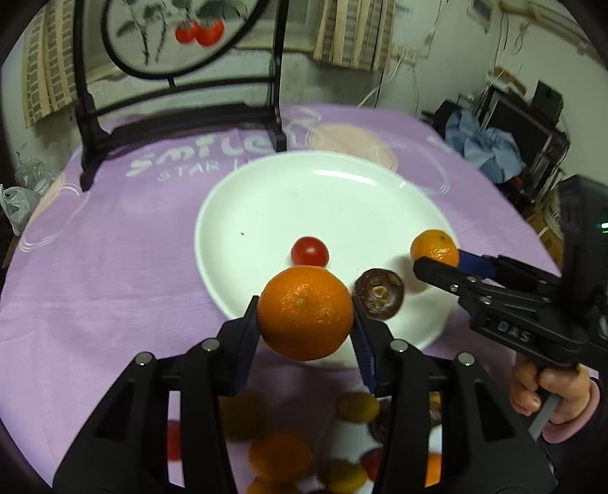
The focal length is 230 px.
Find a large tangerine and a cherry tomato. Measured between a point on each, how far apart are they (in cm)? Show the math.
Large tangerine: pixel (305, 317), depth ≈ 8.8 cm
Cherry tomato: pixel (309, 251), depth ≈ 18.0 cm
Difference in the image plane ≈ 2.3 cm
Depth difference = 18.0 − 8.8 = 9.2 cm
Total distance = √(difference in the image plane² + depth difference²) = √(2.3² + 9.2²) = 9.5 cm
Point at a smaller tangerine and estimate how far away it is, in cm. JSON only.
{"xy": [433, 245], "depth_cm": 15.9}
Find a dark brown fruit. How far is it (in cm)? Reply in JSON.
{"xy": [377, 293], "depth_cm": 16.5}
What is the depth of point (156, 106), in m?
0.696
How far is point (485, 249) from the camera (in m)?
0.249
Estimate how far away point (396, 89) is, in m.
0.951
